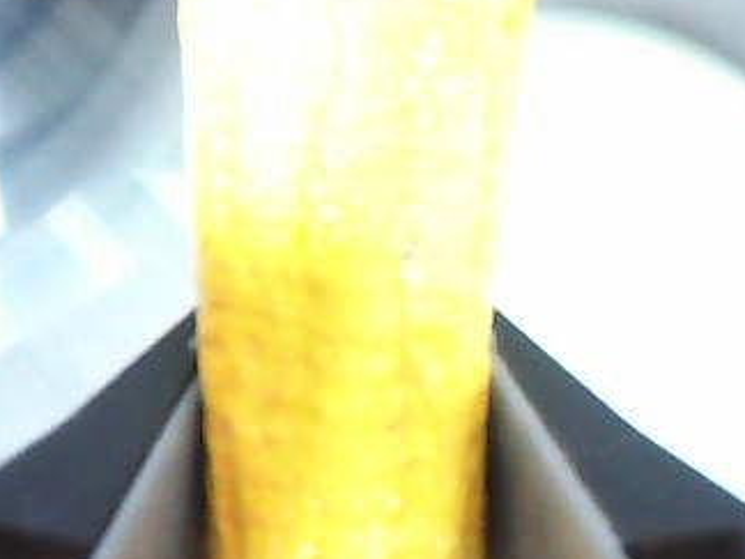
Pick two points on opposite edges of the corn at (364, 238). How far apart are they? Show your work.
Physical span ≈ 3.0 cm
Opposite edges: (196, 238), (495, 238)
Span in the image = 495 − 196 = 299 px
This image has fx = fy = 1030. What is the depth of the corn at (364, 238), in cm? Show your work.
Distance = focal length × physical span ÷ span in the image = 1030 × 3.0 ÷ 299 = 10.3 cm
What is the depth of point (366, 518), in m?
0.098
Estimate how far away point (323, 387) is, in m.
0.097
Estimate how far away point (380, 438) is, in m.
0.098
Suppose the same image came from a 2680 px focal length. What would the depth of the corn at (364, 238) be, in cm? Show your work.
Distance = focal length × physical span ÷ span in the image = 2680 × 3.0 ÷ 299 = 26.9 cm
